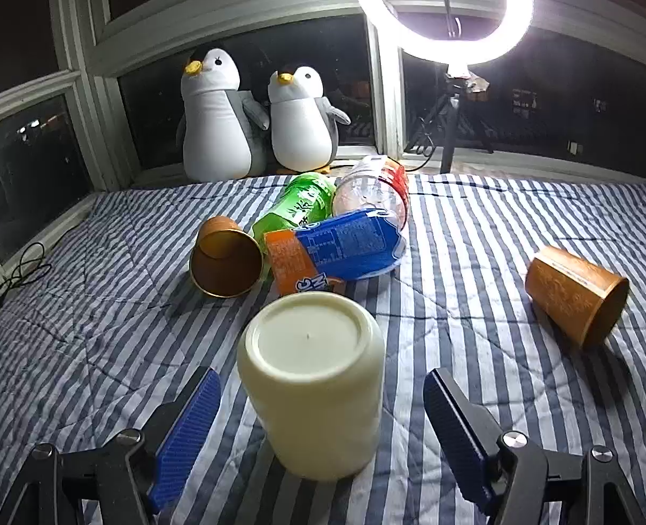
Input: Depth estimate for point column 481, row 134, please.
A) 60 centimetres
B) 87 centimetres
Output: A
Input: Estimate depth: point column 197, row 84.
A) 89 centimetres
B) 52 centimetres
C) 31 centimetres
Output: B
Input: which of point column 366, row 25 and point column 48, row 224 does the camera see from farther away
A) point column 366, row 25
B) point column 48, row 224
Output: B
Input: Between point column 241, row 451 and point column 489, row 54, which is further from where the shot was taken?
A) point column 489, row 54
B) point column 241, row 451
Output: A
Input: i need the depth for point column 174, row 417
A) 6 centimetres
B) 8 centimetres
Output: B
